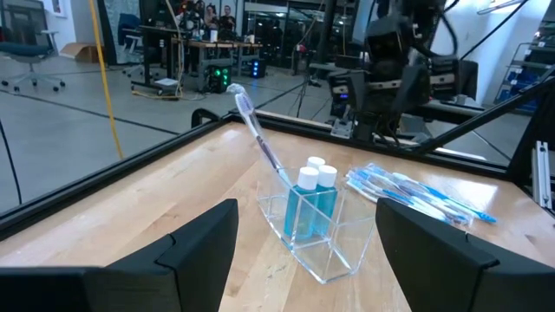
- Please say whether the white cap @ <307, 181> lies to the right of the robot's hand. Return a boolean.
- True
- how much further does the gripper need to advance to be level with the white cap @ <307, 181>
(Unit: cm)
- ~20.2 cm
